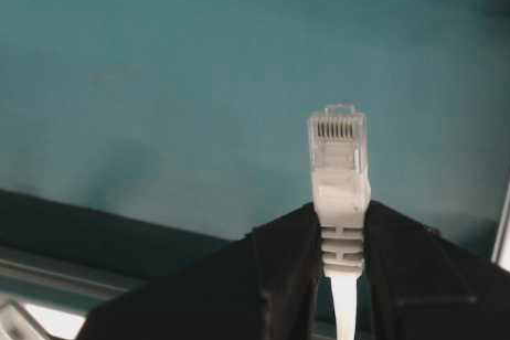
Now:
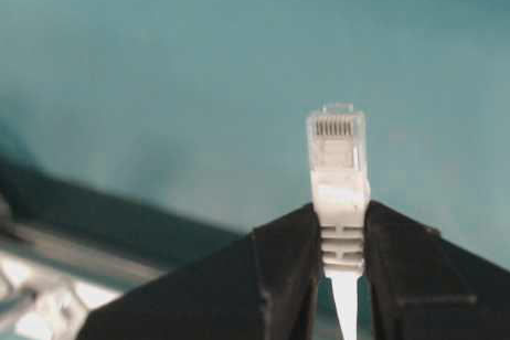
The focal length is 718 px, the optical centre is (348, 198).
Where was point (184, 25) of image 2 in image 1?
out of view
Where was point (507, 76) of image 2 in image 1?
[203, 14]
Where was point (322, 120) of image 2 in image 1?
moved
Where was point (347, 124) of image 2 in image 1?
moved
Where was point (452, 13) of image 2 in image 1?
out of view
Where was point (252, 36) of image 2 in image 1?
out of view
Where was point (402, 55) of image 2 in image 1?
out of view
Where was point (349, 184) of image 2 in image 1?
moved
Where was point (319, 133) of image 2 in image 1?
moved
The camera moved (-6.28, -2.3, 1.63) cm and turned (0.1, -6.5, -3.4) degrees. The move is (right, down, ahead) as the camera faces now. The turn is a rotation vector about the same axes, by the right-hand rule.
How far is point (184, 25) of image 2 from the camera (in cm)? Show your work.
Match in image 1: out of view, so can't triangulate
Depth by eye ≈ 23.9 cm
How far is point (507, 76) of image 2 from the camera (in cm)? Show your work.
Match in image 1: (203, 14)
Lens distortion: small
Corrected for the turn = (203, 14) rotated by (-0.1, 6.5, 3.4) degrees = (297, 12)
Disparity in x = 297 - 507 = -210 px
Pixels from centre = 297 - 348 = -51 px
Depth = (focal length · move right - pixels from centre · move ahead) / disparity = (718 · (-6.28) - (-51) · 1.63) / (-210) = (-4509.04 - (-83.13)) / (-210) = -4425.91 / (-210) = 21.1 cm
